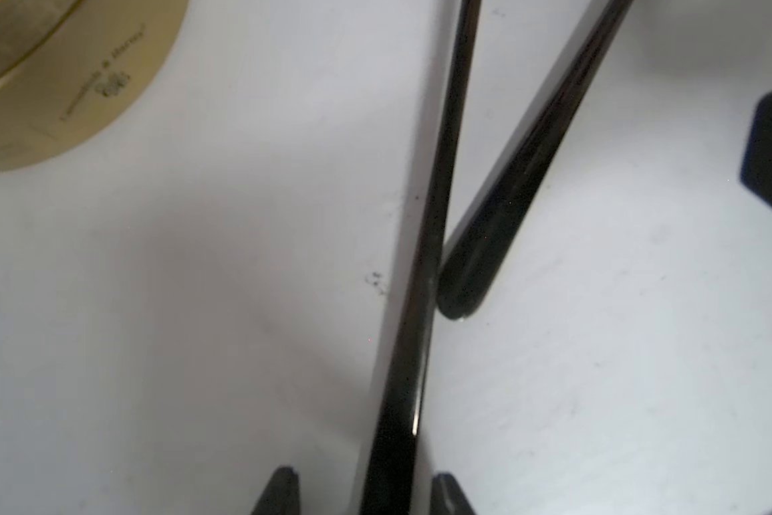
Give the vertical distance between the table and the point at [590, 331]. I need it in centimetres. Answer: Around 0.0 cm.
